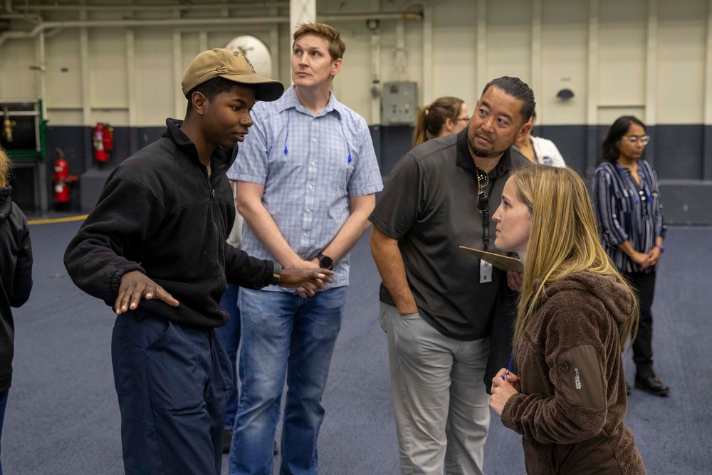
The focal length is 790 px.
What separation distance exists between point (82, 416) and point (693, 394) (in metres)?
3.39

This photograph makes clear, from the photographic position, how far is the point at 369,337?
227 inches

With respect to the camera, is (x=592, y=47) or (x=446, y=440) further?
(x=592, y=47)

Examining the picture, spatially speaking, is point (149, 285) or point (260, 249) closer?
point (149, 285)

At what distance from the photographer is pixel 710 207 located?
11.6 m

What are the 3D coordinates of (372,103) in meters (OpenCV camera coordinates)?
(0.25, -2.13, 12.57)

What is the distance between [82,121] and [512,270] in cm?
1247

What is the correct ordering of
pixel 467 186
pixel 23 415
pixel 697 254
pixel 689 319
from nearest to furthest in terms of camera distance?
1. pixel 467 186
2. pixel 23 415
3. pixel 689 319
4. pixel 697 254

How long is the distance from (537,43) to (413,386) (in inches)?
394

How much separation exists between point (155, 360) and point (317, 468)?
61.4 inches

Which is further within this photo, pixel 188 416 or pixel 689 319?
pixel 689 319

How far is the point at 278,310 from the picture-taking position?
9.91 ft

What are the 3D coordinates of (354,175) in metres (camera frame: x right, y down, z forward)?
(-0.01, -0.25, 3.24)

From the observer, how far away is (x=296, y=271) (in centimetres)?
273

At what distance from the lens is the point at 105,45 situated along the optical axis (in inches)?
531

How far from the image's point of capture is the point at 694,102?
1175 cm

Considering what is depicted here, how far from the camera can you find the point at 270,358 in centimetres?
303

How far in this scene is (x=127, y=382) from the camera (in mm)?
2111

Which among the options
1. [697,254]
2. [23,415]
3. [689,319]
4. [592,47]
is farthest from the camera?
[592,47]

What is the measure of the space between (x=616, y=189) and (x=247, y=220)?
237 cm

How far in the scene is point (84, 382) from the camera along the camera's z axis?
4.74 meters

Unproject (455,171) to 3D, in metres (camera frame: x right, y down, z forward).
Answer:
(0.35, -0.23, 2.77)

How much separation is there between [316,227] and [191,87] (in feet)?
3.30
